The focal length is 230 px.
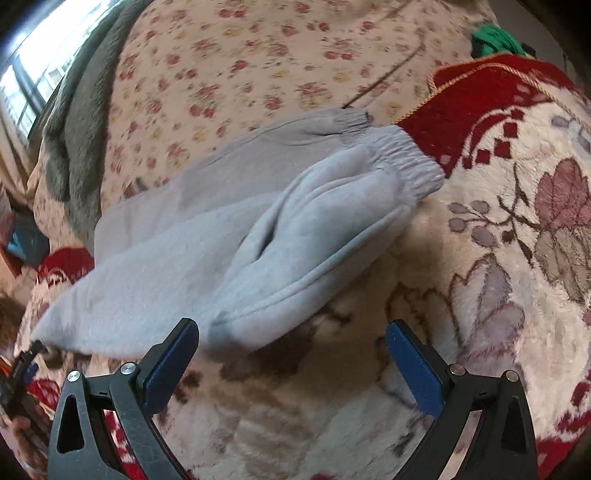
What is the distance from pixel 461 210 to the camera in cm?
18.7

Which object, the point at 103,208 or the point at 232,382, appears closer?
the point at 232,382

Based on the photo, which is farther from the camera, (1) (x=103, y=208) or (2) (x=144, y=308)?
(1) (x=103, y=208)

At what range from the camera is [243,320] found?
0.119 metres

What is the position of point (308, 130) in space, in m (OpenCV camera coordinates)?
(0.025, -0.182, 0.297)

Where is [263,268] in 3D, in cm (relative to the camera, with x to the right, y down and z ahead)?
(-1.6, 0.8, 12.6)

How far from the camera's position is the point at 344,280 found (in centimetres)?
11.9

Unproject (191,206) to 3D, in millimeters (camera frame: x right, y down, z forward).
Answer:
(-147, -70, 303)

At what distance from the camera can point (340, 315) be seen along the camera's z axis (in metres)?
0.160

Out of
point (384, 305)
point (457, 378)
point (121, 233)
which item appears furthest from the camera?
point (121, 233)

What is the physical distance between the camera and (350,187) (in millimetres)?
119

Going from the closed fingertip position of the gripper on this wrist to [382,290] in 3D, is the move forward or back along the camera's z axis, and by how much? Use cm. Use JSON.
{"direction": "forward", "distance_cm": 3.4}

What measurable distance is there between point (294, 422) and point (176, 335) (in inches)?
3.94

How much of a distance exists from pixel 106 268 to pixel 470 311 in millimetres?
436

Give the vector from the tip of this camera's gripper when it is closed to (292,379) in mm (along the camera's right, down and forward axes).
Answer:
(-1, 52, 14)

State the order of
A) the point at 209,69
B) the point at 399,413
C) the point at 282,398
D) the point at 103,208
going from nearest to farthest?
the point at 399,413 < the point at 282,398 < the point at 209,69 < the point at 103,208

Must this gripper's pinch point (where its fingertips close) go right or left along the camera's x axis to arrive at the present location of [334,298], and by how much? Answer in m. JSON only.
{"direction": "right", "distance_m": 0.031}

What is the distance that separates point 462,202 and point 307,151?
0.716ft

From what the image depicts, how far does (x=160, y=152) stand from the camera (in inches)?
13.74

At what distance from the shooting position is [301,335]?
161 millimetres

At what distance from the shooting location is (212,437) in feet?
0.420

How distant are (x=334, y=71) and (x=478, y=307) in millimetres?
376

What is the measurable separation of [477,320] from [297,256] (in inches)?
5.49

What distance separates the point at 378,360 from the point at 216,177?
12.92 inches

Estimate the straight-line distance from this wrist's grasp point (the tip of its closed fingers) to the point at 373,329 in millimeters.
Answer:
61

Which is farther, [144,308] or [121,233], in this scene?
[121,233]

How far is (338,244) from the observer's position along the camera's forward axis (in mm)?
113
